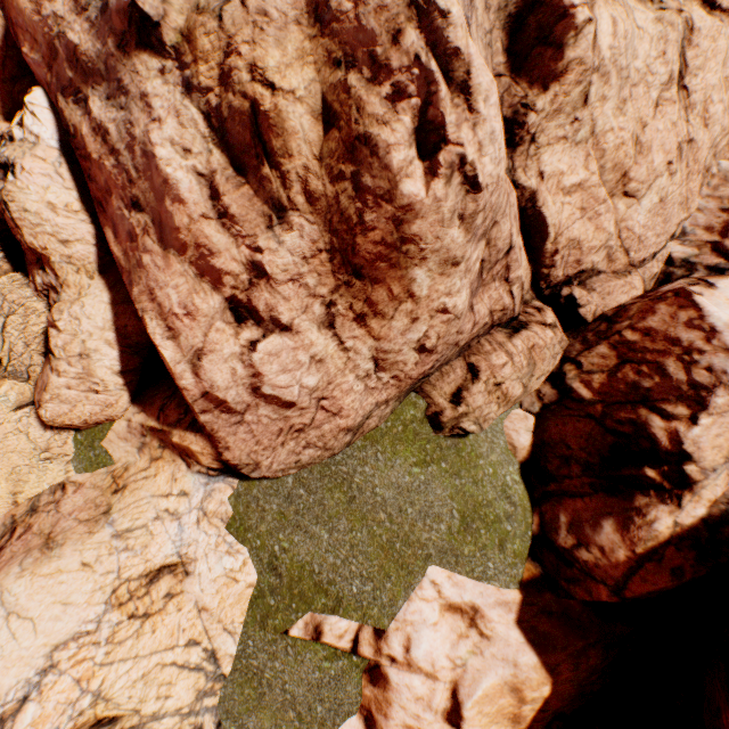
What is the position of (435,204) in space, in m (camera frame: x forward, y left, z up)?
(4.11, -0.80, 1.80)

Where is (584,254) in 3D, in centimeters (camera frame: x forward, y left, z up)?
(650, -393, 196)

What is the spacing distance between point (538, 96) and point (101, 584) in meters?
9.48

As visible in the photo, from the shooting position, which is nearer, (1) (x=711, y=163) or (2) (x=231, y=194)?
(2) (x=231, y=194)

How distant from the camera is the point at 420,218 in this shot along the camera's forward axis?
13.7ft

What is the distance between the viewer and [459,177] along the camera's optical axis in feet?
13.3

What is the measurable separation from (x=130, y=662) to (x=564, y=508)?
7065 mm

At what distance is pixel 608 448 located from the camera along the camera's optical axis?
5.89 meters

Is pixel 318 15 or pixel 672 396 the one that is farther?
pixel 672 396

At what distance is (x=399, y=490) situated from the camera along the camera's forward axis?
6285mm

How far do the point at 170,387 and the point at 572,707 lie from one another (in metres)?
8.85

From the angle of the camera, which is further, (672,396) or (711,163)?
(711,163)

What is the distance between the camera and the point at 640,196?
6.64m

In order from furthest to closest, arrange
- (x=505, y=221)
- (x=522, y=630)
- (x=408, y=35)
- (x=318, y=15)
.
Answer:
(x=522, y=630)
(x=505, y=221)
(x=318, y=15)
(x=408, y=35)

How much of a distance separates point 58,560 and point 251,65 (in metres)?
7.25

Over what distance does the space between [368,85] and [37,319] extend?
6.86 metres

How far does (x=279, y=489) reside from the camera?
648cm

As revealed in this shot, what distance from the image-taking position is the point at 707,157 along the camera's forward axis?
23.4 ft

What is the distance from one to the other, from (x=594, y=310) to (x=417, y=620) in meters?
6.42

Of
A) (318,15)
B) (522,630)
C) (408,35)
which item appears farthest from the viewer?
(522,630)

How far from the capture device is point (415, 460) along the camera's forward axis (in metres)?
6.36

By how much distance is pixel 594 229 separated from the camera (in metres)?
6.34

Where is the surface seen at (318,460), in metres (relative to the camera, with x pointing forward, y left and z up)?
(6.37, 0.81, -1.68)
